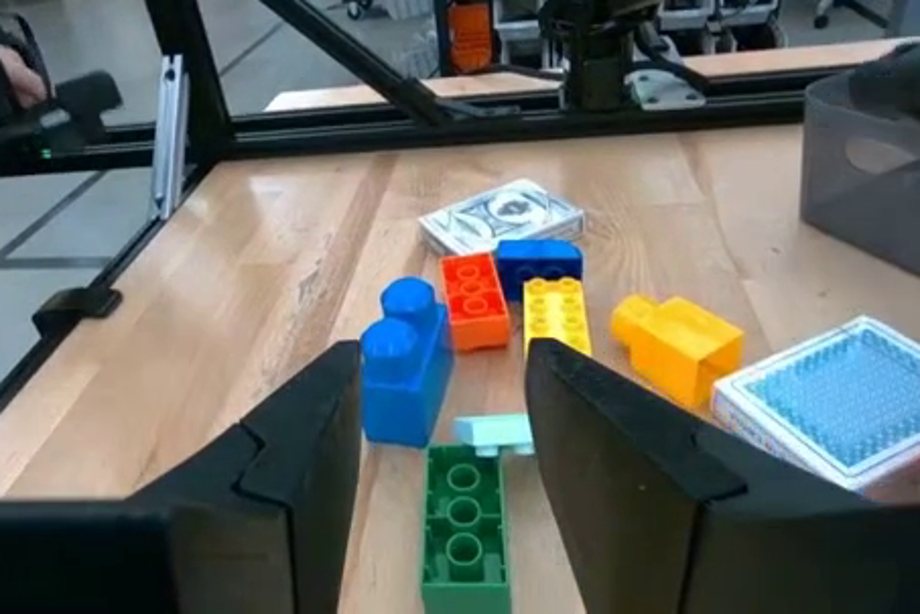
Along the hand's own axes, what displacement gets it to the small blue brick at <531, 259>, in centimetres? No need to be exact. right by 7, down by 8, forward by 25
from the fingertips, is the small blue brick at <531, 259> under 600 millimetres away Yes
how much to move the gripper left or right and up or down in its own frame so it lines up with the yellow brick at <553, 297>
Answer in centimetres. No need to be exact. right by 8, down by 9
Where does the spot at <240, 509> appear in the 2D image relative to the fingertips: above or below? Below
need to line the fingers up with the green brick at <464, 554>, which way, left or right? right
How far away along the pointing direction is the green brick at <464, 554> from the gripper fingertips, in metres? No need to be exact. 0.10
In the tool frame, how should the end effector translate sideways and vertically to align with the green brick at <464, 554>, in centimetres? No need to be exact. right by 2, down by 14
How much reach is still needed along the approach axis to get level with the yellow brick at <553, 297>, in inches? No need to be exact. 9
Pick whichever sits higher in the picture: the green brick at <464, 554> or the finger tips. The finger tips
